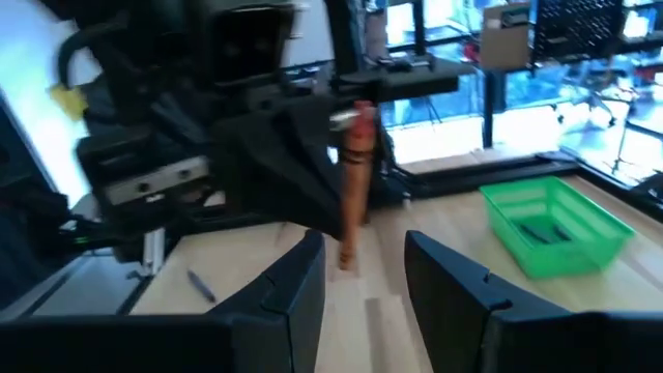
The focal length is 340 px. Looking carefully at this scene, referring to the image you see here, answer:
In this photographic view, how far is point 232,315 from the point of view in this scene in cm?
3.6

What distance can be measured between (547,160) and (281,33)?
0.61 metres

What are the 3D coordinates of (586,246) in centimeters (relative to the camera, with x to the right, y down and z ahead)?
(26.9, 6.4, 36.0)

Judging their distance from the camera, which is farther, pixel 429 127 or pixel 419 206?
pixel 429 127

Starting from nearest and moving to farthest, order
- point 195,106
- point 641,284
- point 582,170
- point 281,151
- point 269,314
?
point 269,314 < point 281,151 < point 195,106 < point 641,284 < point 582,170

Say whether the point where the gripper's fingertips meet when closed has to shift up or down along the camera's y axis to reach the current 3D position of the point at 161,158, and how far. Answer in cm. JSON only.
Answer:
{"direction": "up", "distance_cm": 3.3}

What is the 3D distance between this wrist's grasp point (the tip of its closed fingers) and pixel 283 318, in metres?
0.06

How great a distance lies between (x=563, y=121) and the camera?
3244 millimetres

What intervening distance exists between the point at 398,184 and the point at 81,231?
0.62 meters

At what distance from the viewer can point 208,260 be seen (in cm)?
53.4

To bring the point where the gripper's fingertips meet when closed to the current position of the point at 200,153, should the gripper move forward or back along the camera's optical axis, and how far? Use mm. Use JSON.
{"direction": "forward", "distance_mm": 76}

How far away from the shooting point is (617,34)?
1887 millimetres

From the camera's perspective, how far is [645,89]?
300.4 centimetres

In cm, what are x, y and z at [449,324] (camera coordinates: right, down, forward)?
(2.4, 3.0, 7.3)

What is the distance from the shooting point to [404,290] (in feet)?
1.34

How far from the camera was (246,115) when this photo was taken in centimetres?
19.2

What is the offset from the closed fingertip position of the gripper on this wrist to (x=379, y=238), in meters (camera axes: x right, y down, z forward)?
(0.053, 0.062, 0.408)

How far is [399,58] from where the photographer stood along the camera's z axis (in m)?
1.16

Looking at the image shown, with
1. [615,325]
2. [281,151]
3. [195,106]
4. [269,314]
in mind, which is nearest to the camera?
[615,325]

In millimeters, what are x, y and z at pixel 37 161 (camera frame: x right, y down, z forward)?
(-2062, -174, 2284)

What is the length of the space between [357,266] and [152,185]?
339 millimetres

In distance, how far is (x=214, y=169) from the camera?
18.1 centimetres

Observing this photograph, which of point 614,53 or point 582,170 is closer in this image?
point 582,170

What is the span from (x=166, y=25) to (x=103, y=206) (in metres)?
0.12

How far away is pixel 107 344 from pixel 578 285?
45.9cm

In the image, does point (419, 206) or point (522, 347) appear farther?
point (419, 206)

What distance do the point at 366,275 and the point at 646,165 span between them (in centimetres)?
279.8
